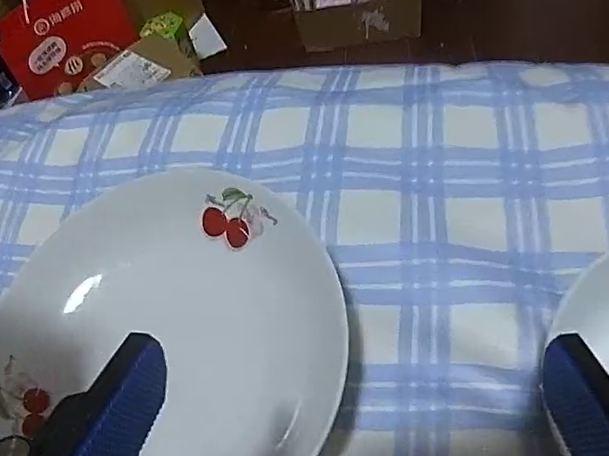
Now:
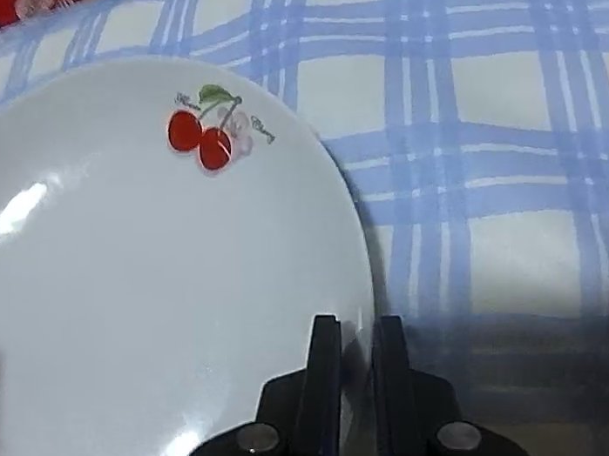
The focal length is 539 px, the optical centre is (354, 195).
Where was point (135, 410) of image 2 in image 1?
[211, 419]
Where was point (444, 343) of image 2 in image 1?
[431, 380]
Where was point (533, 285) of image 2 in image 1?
[488, 348]
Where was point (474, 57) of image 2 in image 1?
[459, 199]
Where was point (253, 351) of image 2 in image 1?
[303, 381]
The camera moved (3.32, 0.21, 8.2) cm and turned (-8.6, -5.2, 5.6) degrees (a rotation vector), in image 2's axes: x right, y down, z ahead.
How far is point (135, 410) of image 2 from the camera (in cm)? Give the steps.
Match in image 1: (211, 419)
Lens distortion: too large to triangulate
Depth ≈ 14.5 cm
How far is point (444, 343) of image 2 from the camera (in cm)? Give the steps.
Match in image 1: (431, 380)
Lens distortion: too large to triangulate
Depth ≈ 13.0 cm
